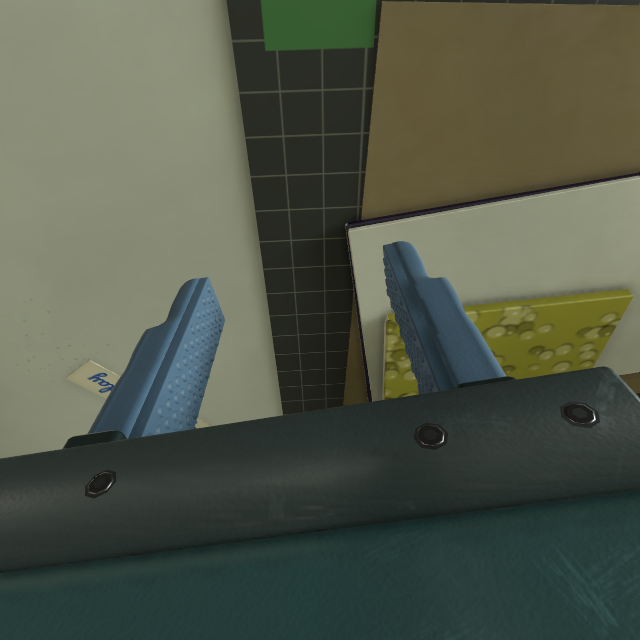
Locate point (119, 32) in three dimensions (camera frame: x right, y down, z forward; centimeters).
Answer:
(-10.8, -15.5, 22.1)

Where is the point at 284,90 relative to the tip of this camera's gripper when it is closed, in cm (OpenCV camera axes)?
(-1.4, -12.3, 9.1)

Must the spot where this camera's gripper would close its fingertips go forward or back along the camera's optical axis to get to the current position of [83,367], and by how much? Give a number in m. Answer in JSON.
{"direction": "forward", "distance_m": 0.245}

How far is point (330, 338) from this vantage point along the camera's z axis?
388 mm

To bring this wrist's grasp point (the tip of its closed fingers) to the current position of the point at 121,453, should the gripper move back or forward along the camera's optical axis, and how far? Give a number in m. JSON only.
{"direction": "back", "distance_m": 0.085}

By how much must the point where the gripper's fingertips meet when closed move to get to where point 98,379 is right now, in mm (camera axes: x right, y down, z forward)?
(-214, 73, 258)

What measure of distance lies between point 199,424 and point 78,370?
0.464 ft

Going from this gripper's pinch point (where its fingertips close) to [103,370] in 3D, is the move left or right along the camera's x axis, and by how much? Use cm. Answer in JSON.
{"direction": "left", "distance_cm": 20.5}

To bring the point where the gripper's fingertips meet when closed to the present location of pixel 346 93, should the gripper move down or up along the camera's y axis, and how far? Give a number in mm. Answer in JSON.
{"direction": "up", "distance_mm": 123}

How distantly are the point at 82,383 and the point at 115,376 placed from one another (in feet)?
0.119

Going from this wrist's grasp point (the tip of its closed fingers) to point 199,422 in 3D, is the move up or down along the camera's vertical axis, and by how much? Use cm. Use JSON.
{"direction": "down", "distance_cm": 13.1}

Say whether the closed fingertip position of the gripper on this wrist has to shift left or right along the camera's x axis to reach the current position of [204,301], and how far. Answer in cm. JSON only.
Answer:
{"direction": "left", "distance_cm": 3.2}

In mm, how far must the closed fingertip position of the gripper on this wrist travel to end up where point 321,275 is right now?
187

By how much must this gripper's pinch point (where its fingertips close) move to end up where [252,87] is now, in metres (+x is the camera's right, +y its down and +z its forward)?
(-0.032, -0.123, 0.088)

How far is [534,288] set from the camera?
0.346m

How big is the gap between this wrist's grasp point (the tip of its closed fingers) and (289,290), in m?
0.195

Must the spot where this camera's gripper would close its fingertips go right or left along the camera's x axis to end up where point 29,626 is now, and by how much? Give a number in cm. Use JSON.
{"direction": "left", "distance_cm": 2.6}

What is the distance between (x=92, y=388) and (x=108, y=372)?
3.4 centimetres

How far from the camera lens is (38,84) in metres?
0.235

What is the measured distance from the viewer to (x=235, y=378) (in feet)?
1.392
